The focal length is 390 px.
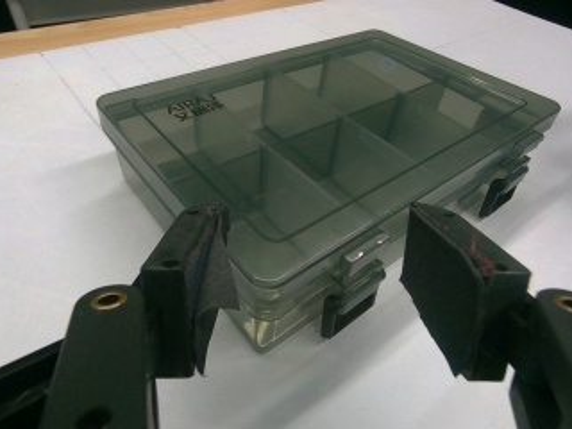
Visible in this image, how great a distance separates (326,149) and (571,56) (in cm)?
37.6

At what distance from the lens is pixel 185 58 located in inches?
12.54

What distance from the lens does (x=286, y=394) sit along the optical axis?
0.456 feet

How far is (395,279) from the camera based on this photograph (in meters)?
0.181

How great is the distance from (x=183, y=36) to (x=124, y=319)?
1.129 ft

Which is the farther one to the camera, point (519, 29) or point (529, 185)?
point (519, 29)

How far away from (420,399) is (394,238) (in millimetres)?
60

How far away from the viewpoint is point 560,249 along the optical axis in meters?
0.206

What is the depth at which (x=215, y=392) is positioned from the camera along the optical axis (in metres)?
0.137

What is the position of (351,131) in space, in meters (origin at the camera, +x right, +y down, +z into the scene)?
(0.032, -0.041, 0.194)

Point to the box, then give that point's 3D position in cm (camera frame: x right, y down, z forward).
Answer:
(319, 152), at (1.7, -3.2, 20.1)

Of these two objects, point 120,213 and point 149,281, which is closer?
point 149,281

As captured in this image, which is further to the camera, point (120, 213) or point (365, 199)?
point (120, 213)

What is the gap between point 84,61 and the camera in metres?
0.299

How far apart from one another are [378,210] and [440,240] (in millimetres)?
58

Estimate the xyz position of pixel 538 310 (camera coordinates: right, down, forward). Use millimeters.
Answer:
(43, 16, 66)

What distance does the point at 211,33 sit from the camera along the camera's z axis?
14.20 inches

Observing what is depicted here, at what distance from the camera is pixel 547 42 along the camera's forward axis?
0.441 meters
